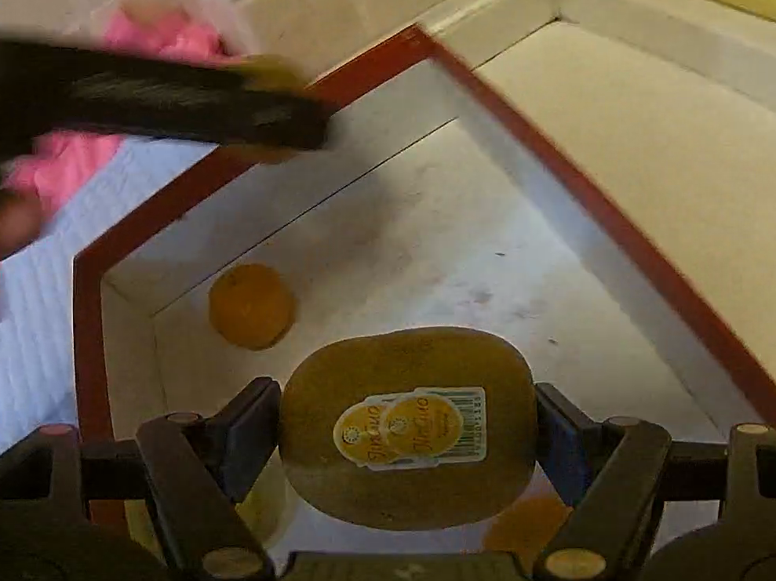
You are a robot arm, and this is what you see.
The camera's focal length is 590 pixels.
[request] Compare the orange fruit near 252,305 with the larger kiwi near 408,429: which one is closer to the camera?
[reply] The larger kiwi is the nearer one.
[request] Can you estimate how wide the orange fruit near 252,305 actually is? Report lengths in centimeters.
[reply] Close to 4.2 centimeters.
